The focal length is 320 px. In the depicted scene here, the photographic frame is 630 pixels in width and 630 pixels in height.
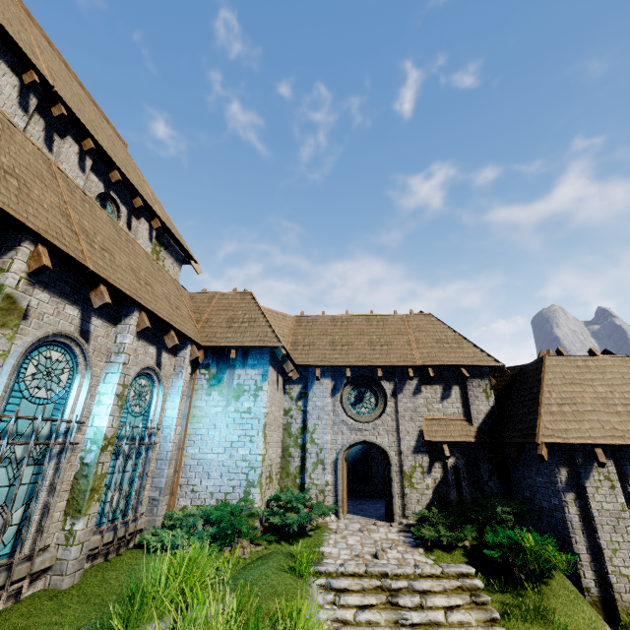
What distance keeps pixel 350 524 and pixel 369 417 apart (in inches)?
154

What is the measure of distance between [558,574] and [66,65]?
25.2 metres

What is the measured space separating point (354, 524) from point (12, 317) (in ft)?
38.9

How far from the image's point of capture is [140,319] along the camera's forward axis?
320 inches

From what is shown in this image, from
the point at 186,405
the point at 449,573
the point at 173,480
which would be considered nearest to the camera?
the point at 449,573

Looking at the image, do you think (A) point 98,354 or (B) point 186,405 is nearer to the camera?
(A) point 98,354

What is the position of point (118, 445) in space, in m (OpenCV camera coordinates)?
(-5.06, 3.36, 8.11)

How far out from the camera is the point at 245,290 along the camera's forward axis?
14883mm

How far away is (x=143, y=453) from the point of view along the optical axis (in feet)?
28.0

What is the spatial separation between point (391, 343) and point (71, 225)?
12335 mm

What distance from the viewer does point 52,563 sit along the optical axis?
6.00m

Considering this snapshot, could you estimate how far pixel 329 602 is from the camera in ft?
25.2

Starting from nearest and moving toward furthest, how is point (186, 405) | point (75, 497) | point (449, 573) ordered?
1. point (75, 497)
2. point (449, 573)
3. point (186, 405)

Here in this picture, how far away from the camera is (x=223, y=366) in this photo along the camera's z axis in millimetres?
11695

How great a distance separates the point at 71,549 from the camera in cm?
616

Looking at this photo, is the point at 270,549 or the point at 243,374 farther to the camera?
the point at 243,374

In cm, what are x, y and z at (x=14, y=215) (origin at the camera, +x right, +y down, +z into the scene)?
(-475, -158, 497)

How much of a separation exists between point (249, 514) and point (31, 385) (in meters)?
7.07

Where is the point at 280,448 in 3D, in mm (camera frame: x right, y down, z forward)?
(-1458, 5564, 13141)

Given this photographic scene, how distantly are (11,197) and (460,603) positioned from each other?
42.0 ft

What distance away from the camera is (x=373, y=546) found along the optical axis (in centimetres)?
984

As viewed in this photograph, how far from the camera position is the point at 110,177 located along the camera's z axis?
11.4 metres
